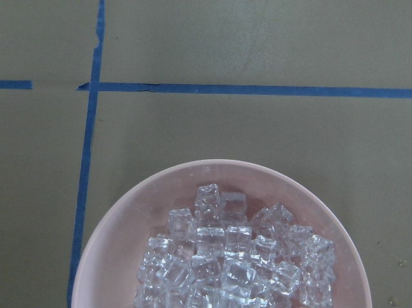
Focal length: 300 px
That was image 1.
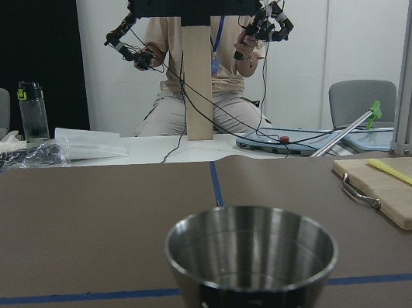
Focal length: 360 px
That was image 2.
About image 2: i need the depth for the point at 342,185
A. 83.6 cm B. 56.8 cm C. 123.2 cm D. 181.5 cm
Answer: B
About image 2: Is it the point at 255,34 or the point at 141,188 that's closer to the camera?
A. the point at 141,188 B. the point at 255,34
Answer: A
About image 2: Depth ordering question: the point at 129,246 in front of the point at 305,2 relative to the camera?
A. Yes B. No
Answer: A
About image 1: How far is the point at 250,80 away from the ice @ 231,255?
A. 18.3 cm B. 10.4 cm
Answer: A
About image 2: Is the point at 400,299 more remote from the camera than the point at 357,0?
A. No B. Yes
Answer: A
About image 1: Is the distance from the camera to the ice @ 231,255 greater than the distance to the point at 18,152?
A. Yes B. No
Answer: B
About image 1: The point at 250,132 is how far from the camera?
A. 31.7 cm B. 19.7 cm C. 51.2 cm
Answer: A
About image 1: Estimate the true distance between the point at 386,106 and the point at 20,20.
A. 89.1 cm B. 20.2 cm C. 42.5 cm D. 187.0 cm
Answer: C
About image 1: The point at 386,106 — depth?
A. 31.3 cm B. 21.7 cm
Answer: A
